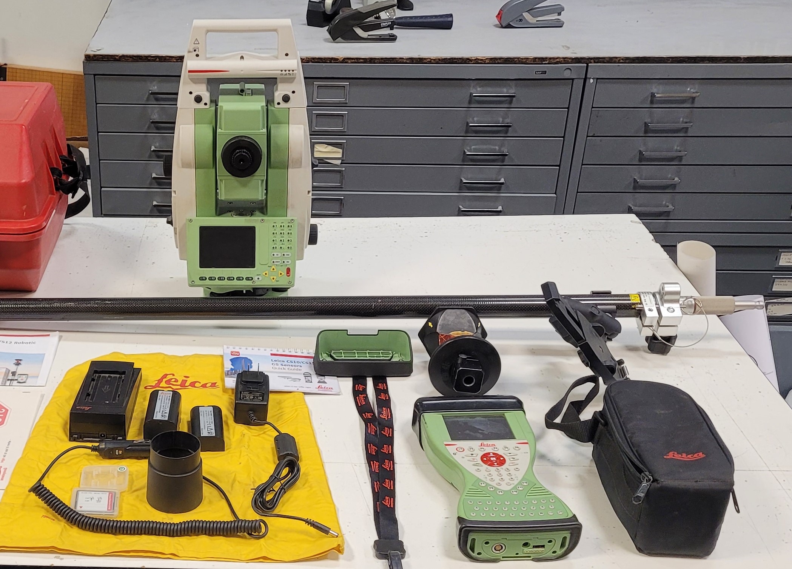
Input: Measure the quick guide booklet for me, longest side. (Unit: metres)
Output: Roughly 0.14 metres.
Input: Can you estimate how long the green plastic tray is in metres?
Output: Roughly 0.12 metres.
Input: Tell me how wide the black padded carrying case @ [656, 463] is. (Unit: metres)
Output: Roughly 0.13 metres.
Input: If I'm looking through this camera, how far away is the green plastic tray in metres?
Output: Roughly 1.48 metres.
